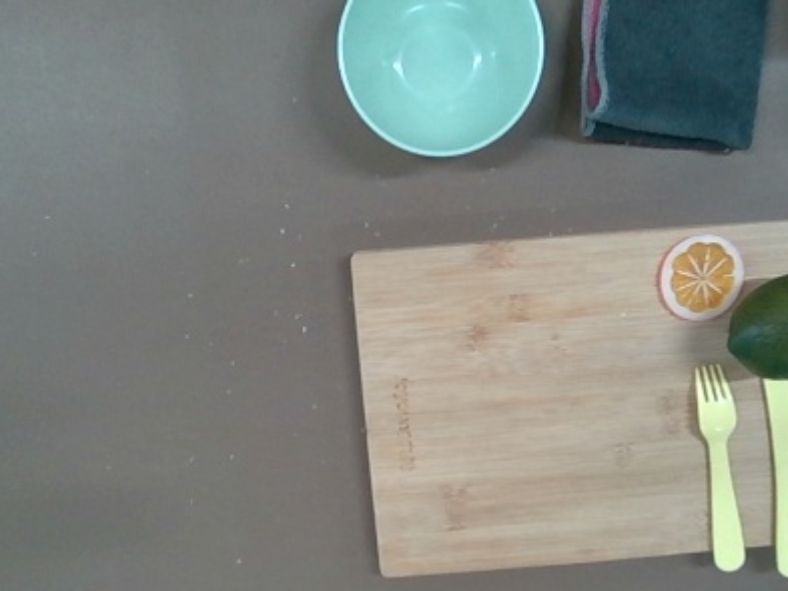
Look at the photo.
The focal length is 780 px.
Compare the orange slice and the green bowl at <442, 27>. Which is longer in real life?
the green bowl
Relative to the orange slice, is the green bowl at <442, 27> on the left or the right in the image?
left
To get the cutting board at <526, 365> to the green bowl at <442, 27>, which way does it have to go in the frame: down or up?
up
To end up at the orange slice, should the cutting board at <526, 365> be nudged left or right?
right
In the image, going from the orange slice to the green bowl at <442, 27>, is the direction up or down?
up
